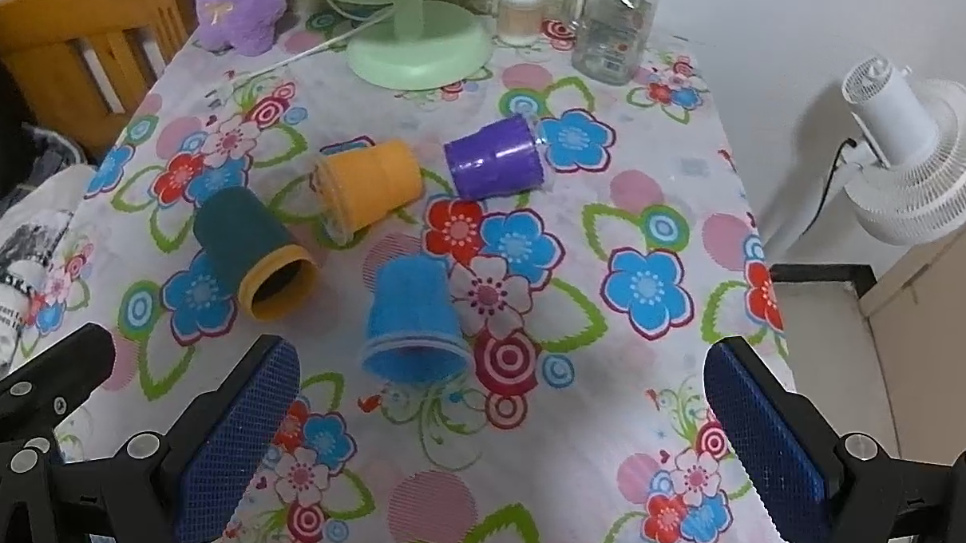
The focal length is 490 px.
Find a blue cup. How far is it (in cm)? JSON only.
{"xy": [413, 326], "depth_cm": 28.3}
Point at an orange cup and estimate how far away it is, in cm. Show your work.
Pixel: (365, 185)
Edges: (360, 149), (377, 221)
Size in pixels = √((377 - 360)² + (221 - 149)²) = 74 px
True size ≈ 5.9 cm
Distance = focal length × true size / size in pixels = 490 × 5.9 / 74 = 39.1 cm
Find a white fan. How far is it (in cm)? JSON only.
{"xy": [905, 168], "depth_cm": 53.6}
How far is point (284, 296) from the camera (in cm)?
35.6
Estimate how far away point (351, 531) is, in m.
0.257
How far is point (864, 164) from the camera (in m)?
0.597
